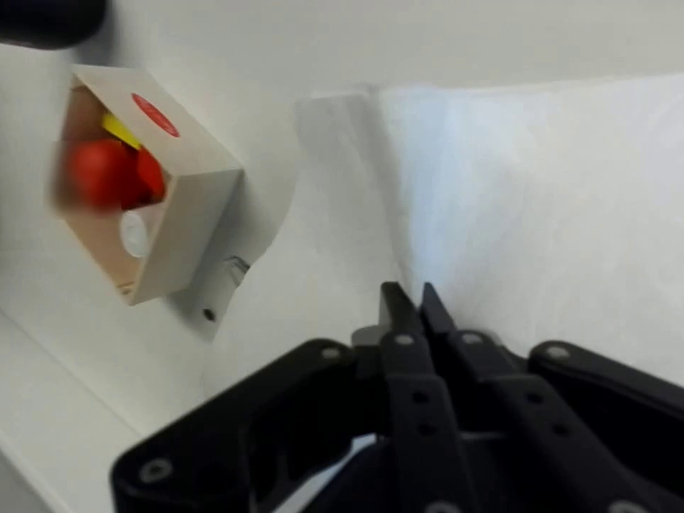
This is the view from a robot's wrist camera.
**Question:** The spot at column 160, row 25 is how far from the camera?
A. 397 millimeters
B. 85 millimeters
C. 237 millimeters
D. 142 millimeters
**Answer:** A

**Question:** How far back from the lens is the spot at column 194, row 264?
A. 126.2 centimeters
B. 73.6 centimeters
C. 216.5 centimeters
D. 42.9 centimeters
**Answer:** D

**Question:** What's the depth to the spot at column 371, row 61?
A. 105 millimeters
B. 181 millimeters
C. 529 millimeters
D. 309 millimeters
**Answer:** D

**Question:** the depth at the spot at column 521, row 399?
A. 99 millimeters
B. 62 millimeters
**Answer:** A

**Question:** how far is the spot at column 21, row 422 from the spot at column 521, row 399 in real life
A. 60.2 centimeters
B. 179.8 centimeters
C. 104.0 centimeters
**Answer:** A

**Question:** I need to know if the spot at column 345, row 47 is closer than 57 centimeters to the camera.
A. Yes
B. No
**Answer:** A

